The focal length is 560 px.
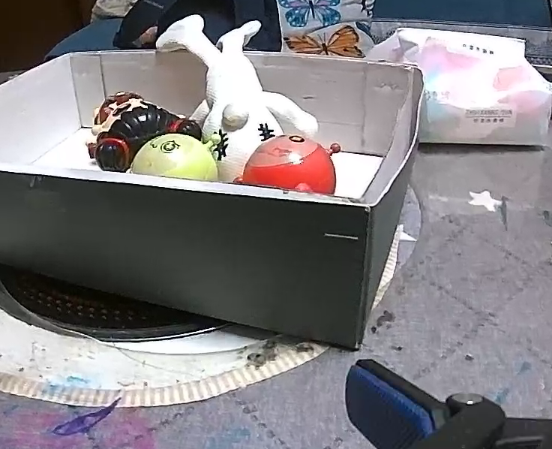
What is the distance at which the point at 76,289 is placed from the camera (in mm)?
280

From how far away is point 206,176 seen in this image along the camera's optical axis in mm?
298

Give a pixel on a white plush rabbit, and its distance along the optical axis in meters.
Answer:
(233, 99), 0.341 meters

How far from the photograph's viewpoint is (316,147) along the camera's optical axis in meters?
0.282

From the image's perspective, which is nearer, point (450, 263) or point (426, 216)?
point (450, 263)

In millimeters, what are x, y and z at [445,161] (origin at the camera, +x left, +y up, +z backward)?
(-124, 44, -390)

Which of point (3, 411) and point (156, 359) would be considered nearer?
point (3, 411)

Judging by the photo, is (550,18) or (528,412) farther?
(550,18)

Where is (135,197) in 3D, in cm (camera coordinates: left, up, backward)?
(5.8, 1.1, -22.7)

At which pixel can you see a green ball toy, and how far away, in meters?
(173,158), 0.290 meters

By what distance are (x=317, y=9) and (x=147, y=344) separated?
1.517m

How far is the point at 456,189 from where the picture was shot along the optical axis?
0.356 metres

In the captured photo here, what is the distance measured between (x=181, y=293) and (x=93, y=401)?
0.064 m

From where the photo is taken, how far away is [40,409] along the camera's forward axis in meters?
0.207

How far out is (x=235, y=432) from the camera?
0.202 meters

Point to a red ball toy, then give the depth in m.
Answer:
(293, 167), 0.273 m

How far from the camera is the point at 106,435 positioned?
19.7 cm

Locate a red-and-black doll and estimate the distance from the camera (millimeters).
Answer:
(128, 129), 328 millimeters

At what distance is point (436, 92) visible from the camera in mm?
385

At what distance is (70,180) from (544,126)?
348 millimetres

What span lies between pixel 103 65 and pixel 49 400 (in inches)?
11.51
